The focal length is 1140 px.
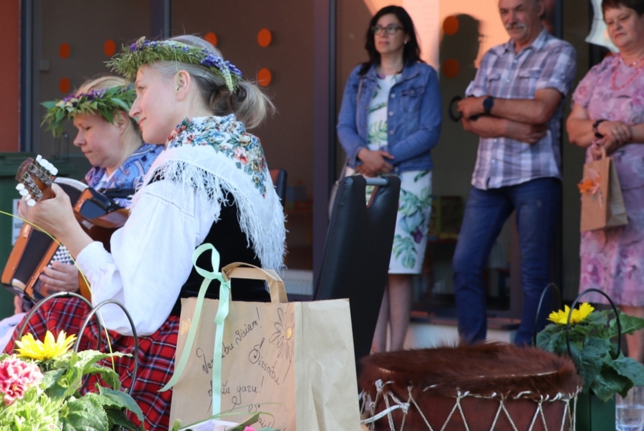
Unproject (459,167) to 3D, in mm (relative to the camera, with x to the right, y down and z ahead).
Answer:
(738, -259, 6143)

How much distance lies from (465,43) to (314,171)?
1.20 metres

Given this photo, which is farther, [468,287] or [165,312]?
[468,287]

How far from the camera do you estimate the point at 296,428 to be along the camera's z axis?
209 cm

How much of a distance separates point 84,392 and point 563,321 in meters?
1.62

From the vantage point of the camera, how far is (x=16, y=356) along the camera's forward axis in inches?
74.9

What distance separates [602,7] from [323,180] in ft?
6.69

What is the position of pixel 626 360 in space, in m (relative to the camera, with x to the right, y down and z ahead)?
(0.83, 0.40, 3.13)

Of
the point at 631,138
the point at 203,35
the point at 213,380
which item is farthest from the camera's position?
the point at 203,35

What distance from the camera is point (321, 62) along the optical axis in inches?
262

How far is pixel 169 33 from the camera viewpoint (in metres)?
7.34

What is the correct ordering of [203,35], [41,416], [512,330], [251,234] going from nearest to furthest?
1. [41,416]
2. [251,234]
3. [512,330]
4. [203,35]

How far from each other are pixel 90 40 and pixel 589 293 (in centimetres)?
413

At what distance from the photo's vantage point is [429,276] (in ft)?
20.5

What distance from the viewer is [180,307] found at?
277 centimetres

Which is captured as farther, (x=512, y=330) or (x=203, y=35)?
(x=203, y=35)

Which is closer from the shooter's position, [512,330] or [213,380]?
[213,380]

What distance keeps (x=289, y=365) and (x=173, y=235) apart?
1.87 ft

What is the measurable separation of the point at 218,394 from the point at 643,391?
1800 millimetres

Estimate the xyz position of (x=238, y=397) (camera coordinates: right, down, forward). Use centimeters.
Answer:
(-16, 35, 222)

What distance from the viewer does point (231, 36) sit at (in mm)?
7136

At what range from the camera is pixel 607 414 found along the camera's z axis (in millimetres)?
3123

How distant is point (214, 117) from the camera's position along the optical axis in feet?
9.39
